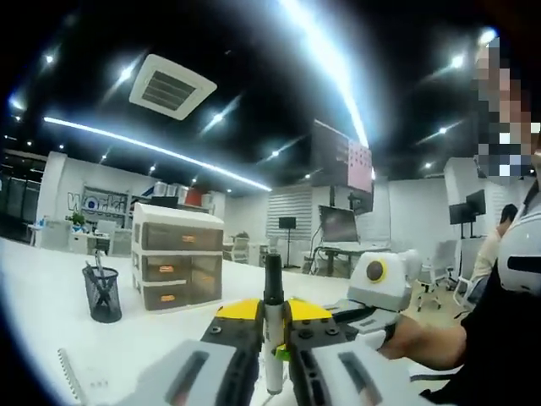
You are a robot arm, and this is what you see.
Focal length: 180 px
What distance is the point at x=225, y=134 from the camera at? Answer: The point at x=225, y=134 sits about 305.7 centimetres away.
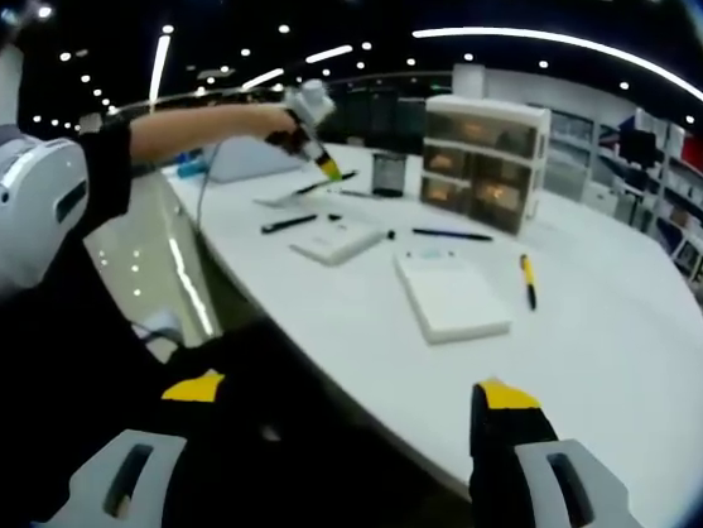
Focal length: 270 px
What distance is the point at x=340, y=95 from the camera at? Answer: The point at x=340, y=95 sits about 525.9 centimetres away.
